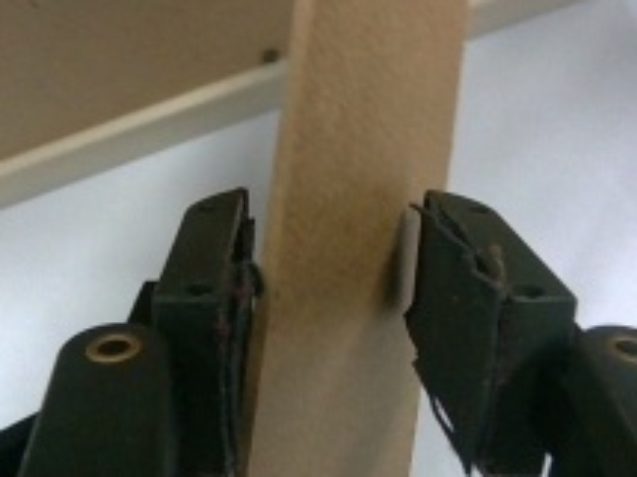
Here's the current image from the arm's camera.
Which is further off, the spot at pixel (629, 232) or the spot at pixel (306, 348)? The spot at pixel (629, 232)
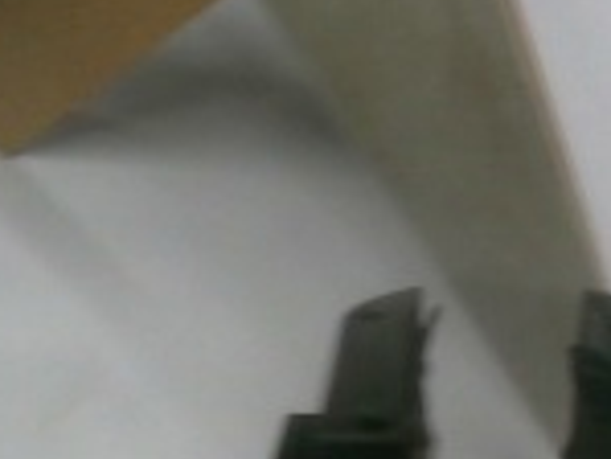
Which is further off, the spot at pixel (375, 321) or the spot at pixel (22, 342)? The spot at pixel (22, 342)
